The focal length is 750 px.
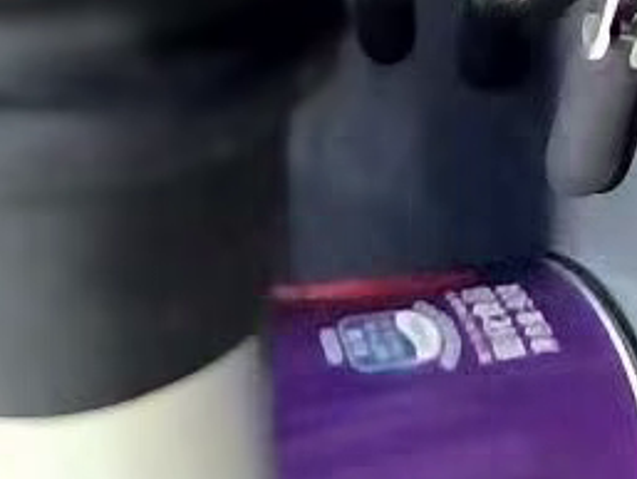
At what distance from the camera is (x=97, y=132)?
5.0 centimetres

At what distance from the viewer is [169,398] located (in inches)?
2.51

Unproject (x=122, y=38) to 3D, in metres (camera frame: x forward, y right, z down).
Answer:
(0.048, -0.012, -0.013)

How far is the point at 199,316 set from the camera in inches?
2.43

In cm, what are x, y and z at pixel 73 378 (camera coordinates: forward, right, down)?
(6.1, -1.9, 1.1)

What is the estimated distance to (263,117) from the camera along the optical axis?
5.5cm

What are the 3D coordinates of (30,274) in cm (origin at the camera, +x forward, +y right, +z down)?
(5.5, -2.0, 0.2)

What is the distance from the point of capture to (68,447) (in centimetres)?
6.4

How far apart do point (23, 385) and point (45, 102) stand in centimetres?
2.4

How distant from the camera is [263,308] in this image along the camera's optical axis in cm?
6.8

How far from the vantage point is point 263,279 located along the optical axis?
0.218ft

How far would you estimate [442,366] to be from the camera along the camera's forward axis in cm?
12.2

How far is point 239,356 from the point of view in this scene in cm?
6.7
